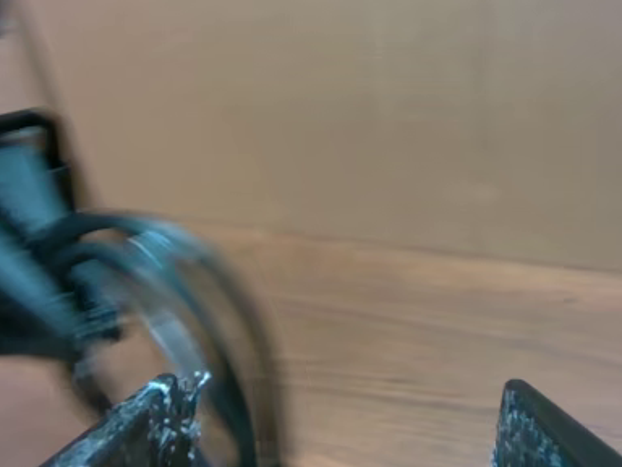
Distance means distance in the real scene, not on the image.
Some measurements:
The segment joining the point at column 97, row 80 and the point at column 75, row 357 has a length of 0.932 m.
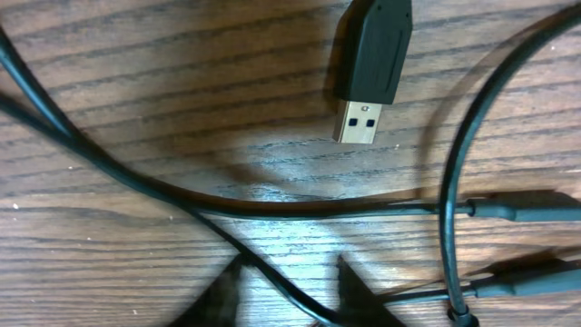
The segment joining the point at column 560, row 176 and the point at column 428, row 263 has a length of 0.056 m.
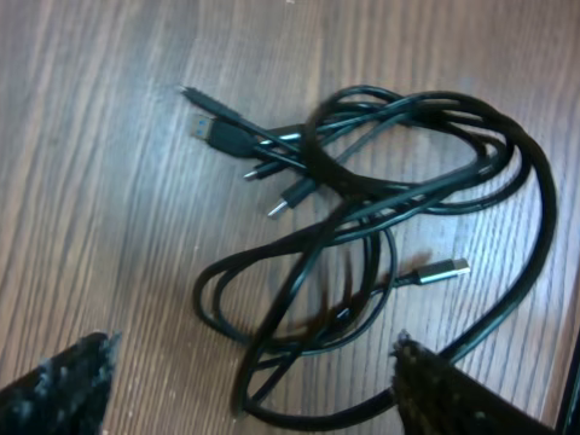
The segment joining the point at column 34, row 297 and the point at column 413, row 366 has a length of 0.228 m.
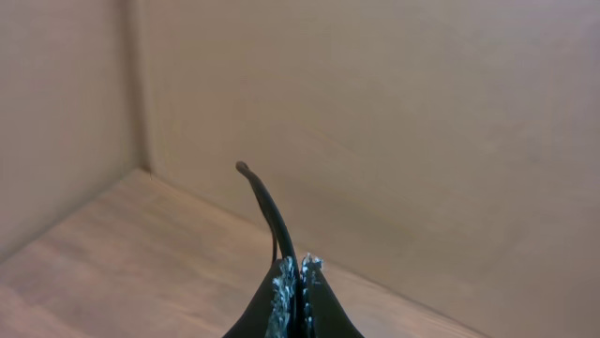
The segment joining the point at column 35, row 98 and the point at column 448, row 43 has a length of 0.707 m.
